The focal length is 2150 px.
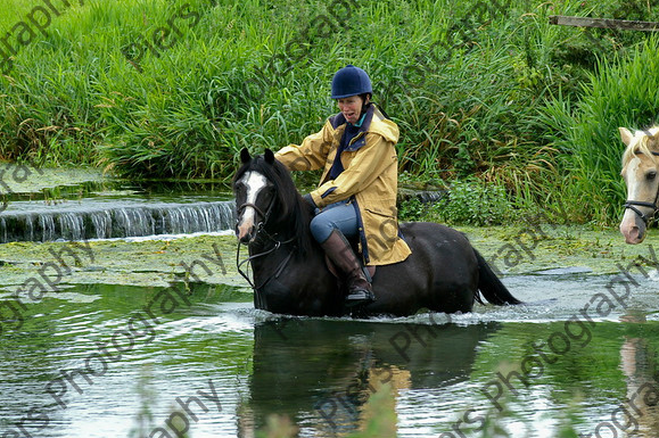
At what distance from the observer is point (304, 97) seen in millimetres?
28455

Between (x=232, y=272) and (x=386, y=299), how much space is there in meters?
4.33

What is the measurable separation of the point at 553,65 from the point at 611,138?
20.0 ft

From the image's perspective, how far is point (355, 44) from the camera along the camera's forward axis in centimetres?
3291

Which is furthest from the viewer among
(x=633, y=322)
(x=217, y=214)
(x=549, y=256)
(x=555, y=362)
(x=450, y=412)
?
(x=217, y=214)

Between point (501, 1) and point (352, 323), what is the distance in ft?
74.0

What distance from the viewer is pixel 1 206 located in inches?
925

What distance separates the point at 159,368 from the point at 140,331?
6.54ft

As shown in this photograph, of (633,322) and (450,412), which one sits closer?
(450,412)

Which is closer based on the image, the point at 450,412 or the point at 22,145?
the point at 450,412

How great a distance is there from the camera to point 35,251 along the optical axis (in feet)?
65.5

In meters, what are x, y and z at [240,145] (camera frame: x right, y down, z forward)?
(-1.15, -0.96, 27.81)

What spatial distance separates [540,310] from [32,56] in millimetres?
20399

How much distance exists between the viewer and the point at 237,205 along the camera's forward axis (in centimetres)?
1327

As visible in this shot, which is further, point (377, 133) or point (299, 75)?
point (299, 75)

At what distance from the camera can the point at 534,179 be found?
26170mm

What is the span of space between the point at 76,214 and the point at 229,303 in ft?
22.9

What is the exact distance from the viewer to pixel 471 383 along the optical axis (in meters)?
11.4

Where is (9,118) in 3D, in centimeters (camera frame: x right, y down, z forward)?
(-468, -147, 3143)

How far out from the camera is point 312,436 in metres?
9.30

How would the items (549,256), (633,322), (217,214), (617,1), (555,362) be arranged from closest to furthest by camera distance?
(555,362), (633,322), (549,256), (217,214), (617,1)

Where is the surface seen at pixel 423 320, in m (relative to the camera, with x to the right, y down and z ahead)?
(0.66, 0.70, 14.90)

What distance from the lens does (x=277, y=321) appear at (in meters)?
14.4
